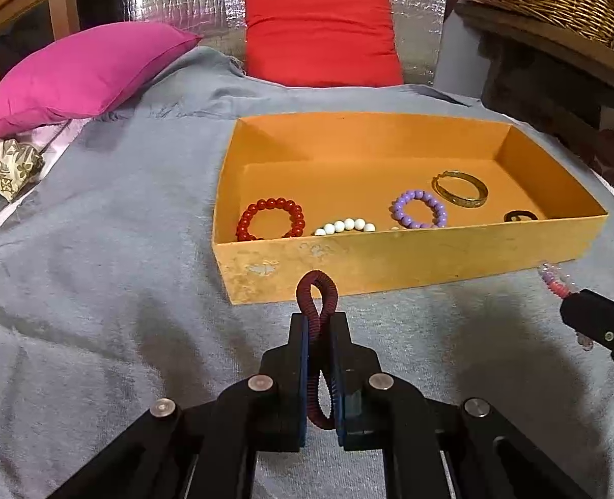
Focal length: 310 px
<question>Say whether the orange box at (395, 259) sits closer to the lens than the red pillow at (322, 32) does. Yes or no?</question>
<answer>Yes.</answer>
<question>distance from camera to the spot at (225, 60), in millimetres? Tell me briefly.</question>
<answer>The estimated depth of the spot at (225, 60) from the camera is 528 millimetres.</answer>
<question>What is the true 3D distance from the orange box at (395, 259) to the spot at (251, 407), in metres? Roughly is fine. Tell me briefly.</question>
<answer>The Euclidean distance from the orange box at (395, 259) to the spot at (251, 407) measures 0.15 metres.</answer>
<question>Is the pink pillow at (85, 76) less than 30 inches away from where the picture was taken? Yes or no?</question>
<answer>Yes.</answer>
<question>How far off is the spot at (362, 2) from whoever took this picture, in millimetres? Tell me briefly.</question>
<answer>The spot at (362, 2) sits 639 millimetres from the camera.</answer>
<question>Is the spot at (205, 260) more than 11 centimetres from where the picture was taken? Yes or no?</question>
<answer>Yes.</answer>
